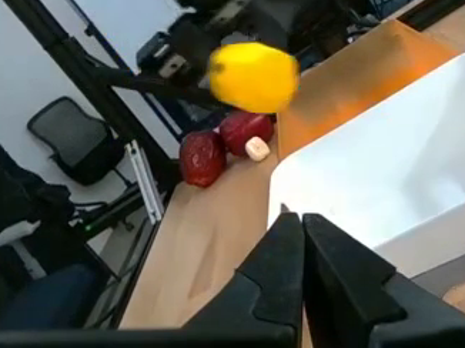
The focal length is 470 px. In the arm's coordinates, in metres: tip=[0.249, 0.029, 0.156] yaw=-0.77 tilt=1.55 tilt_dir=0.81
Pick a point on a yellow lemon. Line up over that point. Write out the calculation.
Yellow lemon: pixel (253, 72)
Where the gripper would land: below the picture
Gap right in the picture ≈ -0.019 m
Gap up in the picture ≈ 0.211 m
Picture right, in the arm's axes = (cos(yaw), sin(yaw)) = (cos(-0.77), sin(-0.77)) = (0.718, -0.696)
Picture up, in the arm's axes = (-sin(yaw), cos(yaw)) = (0.696, 0.718)
Move = gap right × picture right + gap up × picture up = -0.019 × (0.718, -0.696) + 0.211 × (0.696, 0.718) = (0.133, 0.165) m
New position = tip + move = (0.249, 0.029) + (0.133, 0.165) = (0.382, 0.194) m
Length of the move = √(0.133² + 0.165²) = 0.212 m
Lined up before the move (within 0.02 m)? 0.212 ≥ 0.02, so no
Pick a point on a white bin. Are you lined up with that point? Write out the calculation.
White bin: pixel (450, 167)
Where the gripper would land: below the picture
Gap right in the picture ≈ 0.065 m
Gap up in the picture ≈ 0.262 m
Picture right, in the arm's axes = (cos(yaw), sin(yaw)) = (cos(-0.77), sin(-0.77)) = (0.718, -0.696)
Picture up, in the arm's axes = (-sin(yaw), cos(yaw)) = (0.696, 0.718)
Move = gap right × picture right + gap up × picture up = 0.065 × (0.718, -0.696) + 0.262 × (0.696, 0.718) = (0.229, 0.143) m
New position = tip + move = (0.249, 0.029) + (0.229, 0.143) = (0.478, 0.172) m
Length of the move = √(0.229² + 0.143²) = 0.270 m
Lined up (within 0.02 m)? 0.270 ≥ 0.02, so no
